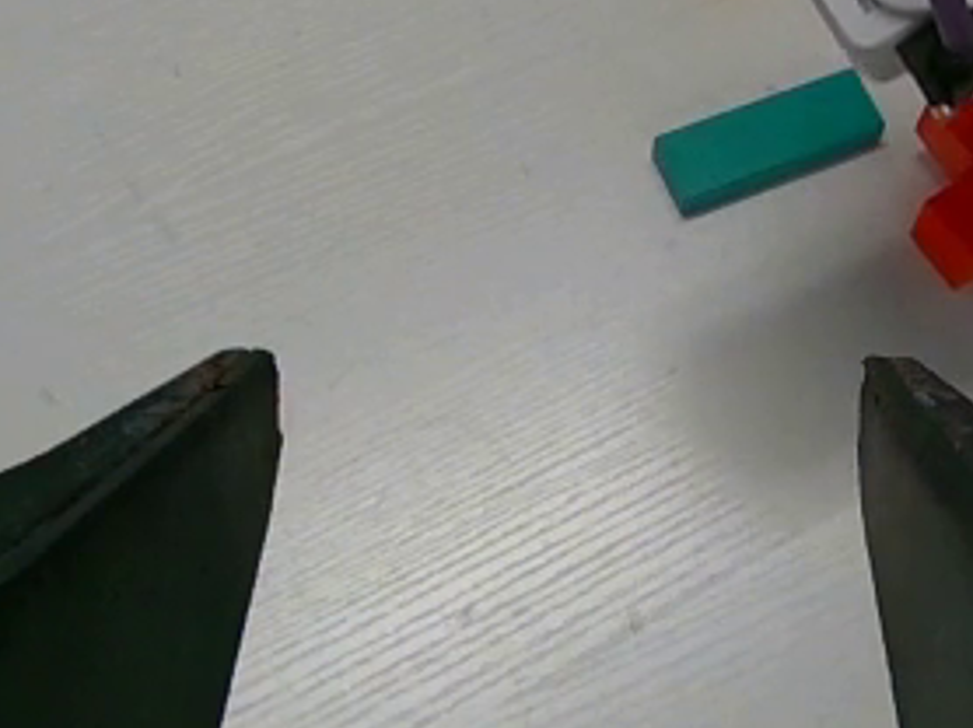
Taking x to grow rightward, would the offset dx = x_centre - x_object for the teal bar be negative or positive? negative
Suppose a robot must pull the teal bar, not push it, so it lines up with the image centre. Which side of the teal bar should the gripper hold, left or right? left
